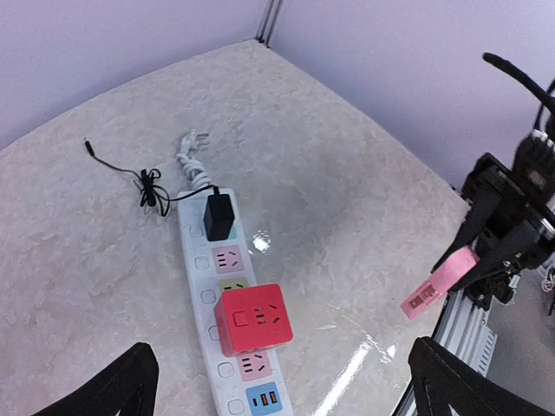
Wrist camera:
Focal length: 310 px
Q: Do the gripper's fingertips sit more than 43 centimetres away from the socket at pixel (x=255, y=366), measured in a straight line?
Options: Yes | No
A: No
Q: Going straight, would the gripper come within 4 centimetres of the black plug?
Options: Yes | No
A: No
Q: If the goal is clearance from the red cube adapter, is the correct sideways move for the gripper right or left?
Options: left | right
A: right
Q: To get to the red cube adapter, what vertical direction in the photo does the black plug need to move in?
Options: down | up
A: down
